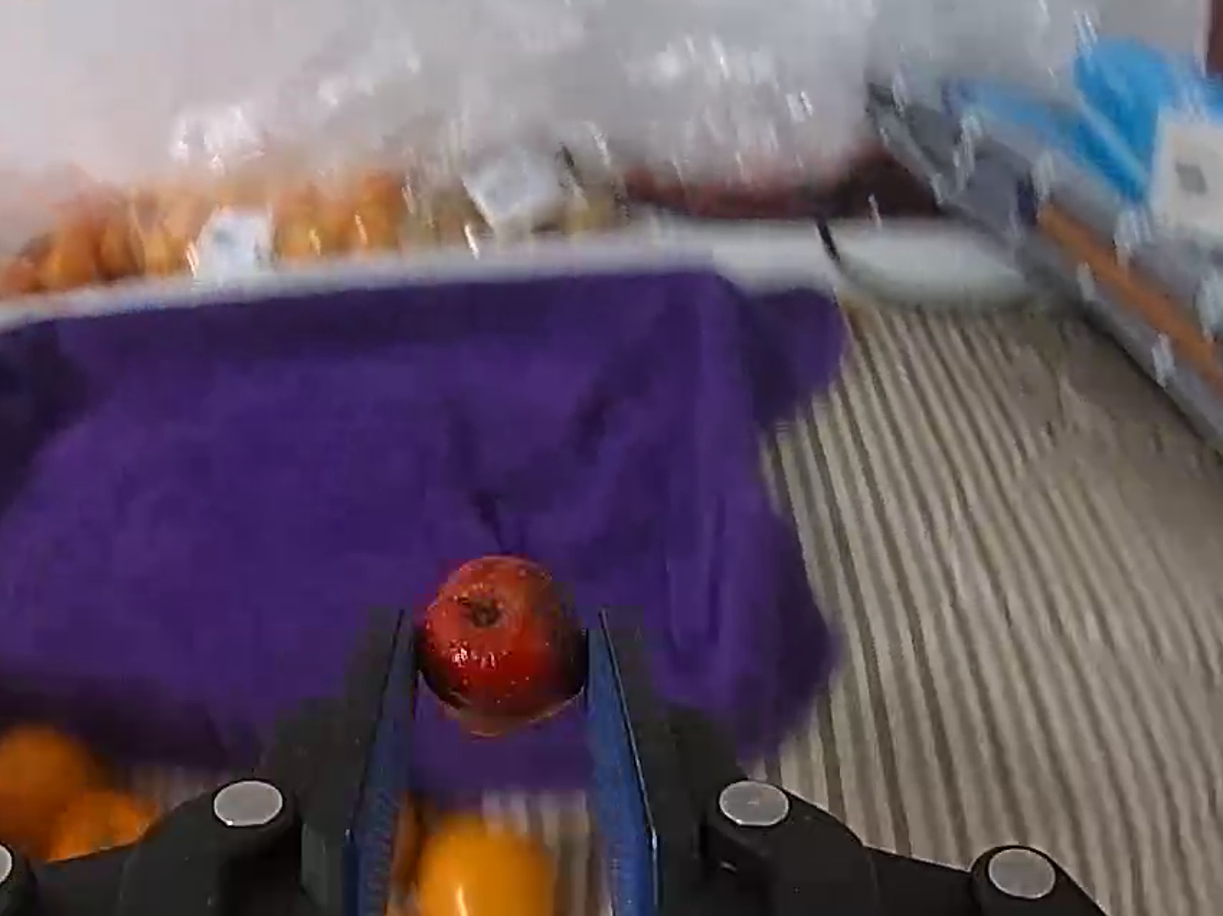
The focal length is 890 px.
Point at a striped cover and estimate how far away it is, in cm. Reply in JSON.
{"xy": [1143, 648], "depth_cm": 20.8}
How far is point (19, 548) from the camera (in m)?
0.326
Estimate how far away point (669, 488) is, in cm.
28.5
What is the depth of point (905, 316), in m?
0.356
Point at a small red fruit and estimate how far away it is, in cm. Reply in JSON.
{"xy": [502, 648], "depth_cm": 11.4}
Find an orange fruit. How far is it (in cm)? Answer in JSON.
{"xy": [486, 882], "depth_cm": 17.5}
